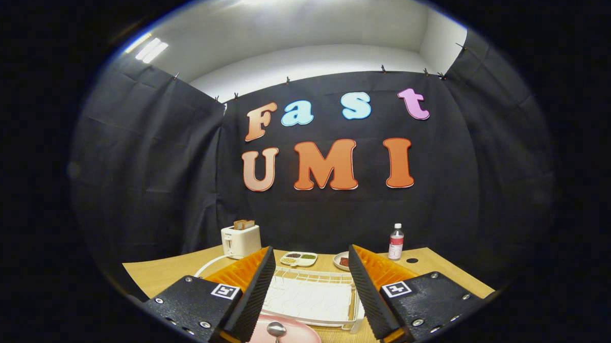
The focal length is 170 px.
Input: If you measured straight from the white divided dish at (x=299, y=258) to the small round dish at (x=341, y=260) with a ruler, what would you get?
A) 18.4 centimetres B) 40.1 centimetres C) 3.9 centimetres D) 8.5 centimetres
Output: A)
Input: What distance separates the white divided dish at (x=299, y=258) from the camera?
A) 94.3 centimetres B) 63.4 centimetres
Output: B)
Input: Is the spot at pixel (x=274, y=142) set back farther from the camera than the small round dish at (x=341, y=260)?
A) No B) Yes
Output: B)
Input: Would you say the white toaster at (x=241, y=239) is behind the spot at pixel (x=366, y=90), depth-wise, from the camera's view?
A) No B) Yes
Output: A)
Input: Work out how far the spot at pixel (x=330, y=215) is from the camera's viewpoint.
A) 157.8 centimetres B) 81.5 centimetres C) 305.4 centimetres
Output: B)
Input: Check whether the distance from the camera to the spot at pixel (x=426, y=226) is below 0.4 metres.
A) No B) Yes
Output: A)
